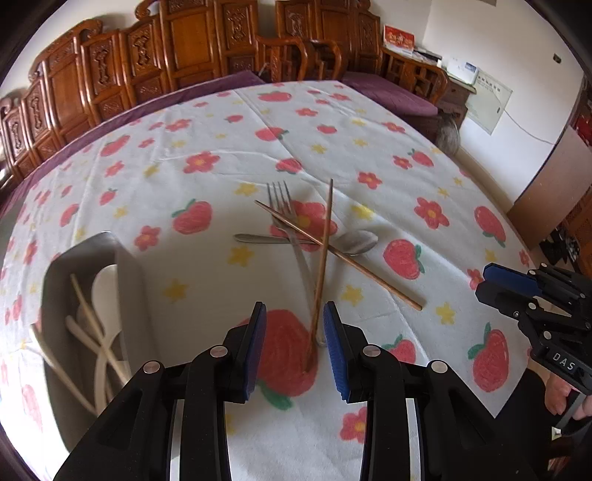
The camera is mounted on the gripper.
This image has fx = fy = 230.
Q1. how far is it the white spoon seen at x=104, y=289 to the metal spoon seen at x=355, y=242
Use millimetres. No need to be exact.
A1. About 261mm.

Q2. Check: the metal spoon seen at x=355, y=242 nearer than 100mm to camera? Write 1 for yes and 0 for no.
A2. 0

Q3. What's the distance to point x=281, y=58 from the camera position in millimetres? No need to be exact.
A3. Estimated at 650mm.

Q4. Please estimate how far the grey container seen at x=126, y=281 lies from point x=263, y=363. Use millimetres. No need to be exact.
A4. approx 134mm

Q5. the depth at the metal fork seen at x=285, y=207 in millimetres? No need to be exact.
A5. 253mm from the camera.

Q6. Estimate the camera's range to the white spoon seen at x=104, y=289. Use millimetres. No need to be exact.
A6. 158mm from the camera.

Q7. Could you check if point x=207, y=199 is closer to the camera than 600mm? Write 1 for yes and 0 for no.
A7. 1

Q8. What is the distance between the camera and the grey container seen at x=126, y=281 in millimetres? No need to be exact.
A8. I'd estimate 151mm.

